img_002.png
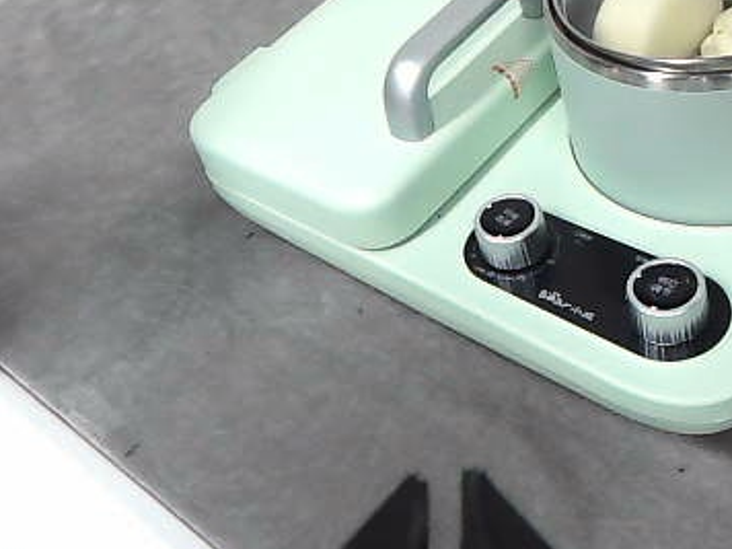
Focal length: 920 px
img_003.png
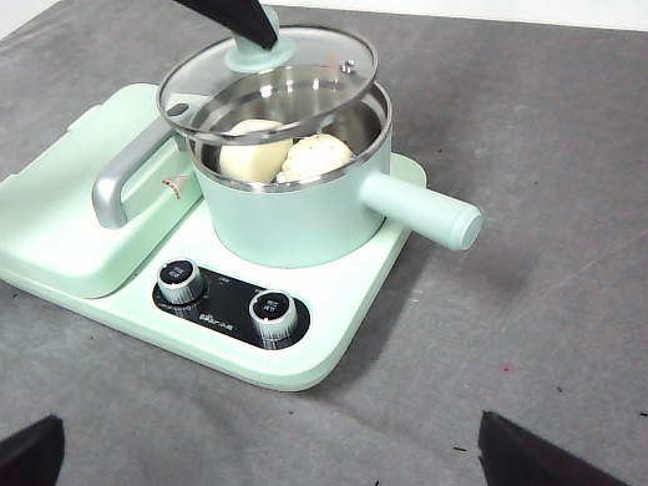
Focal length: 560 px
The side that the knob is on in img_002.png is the right.
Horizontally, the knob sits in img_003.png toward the left.
